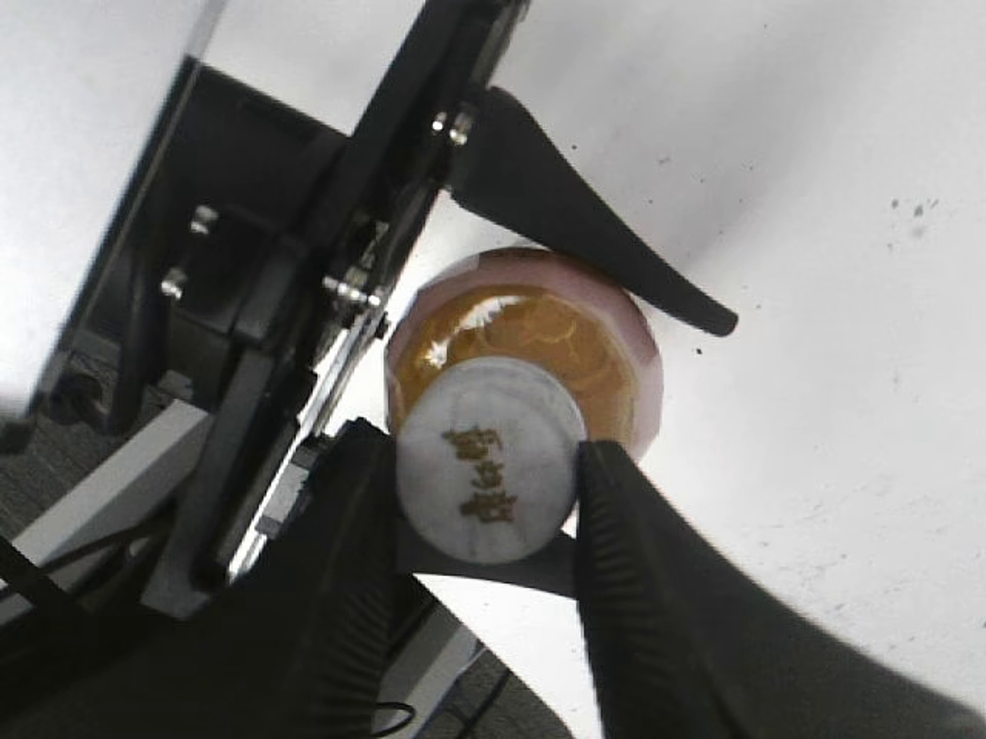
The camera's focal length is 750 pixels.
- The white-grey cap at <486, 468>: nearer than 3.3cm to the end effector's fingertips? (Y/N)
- Y
